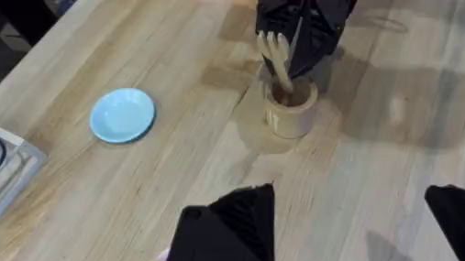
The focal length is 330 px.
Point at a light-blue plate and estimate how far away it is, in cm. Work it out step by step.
Pixel: (124, 110)
Edges: (90, 115), (154, 115)
Span in pixels = 154 - 90 = 64 px
Real span ≈ 8.0 cm
Depth = focal length · real span / span in pixels = 330 · 8.0 / 64 = 41.2 cm
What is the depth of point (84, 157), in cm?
40.2
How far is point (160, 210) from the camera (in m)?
0.373
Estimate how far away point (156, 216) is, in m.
0.370
